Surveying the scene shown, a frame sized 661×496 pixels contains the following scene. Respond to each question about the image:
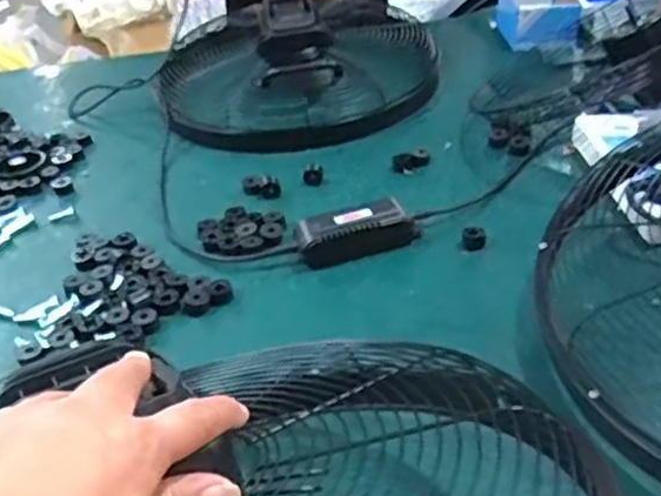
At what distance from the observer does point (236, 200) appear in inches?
35.32

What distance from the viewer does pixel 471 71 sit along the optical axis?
1.11m

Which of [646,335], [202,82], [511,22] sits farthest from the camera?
[511,22]

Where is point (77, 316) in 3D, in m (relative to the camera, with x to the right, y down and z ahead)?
(-0.254, 0.069, 0.731)

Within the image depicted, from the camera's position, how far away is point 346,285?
748mm

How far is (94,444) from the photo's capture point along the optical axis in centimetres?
24.5

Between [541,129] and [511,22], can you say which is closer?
[541,129]

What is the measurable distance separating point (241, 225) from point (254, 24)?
45.3 centimetres

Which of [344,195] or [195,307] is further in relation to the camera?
[344,195]

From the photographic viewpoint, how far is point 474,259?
0.75 meters

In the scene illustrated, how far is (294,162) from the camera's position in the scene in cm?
95.4

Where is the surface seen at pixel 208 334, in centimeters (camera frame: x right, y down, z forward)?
(-11.7, 8.3, 70.0)

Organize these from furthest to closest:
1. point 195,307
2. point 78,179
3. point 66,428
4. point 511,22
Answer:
point 511,22, point 78,179, point 195,307, point 66,428

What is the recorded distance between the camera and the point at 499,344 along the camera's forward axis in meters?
0.65

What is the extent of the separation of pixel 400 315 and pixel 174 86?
624 millimetres

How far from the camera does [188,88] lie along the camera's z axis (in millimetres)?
1124

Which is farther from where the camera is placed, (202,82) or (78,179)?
(202,82)

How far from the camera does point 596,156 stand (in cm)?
85.1

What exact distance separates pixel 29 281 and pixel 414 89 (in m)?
0.60

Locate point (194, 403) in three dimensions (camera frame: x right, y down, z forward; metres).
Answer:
(-0.055, 0.063, 0.297)

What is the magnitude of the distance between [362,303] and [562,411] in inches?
9.02

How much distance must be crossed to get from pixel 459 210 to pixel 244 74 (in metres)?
0.46

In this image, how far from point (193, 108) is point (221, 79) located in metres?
0.06
